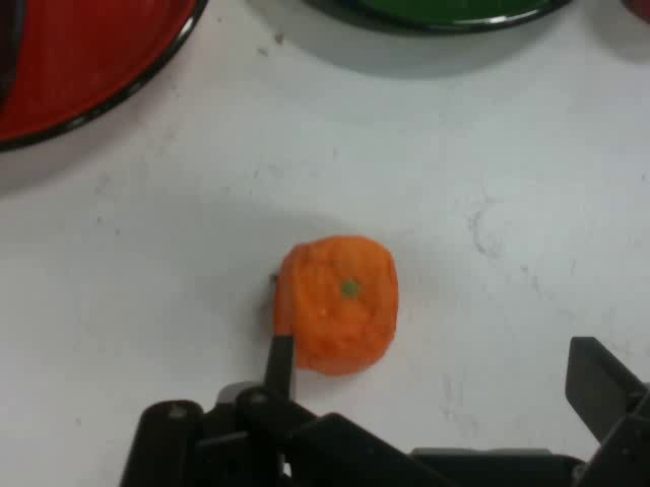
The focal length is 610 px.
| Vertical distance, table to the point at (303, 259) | 0.053 meters |
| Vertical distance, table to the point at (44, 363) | 0.000 meters |
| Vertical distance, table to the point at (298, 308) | 0.055 meters |
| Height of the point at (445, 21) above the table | 0.029 meters |
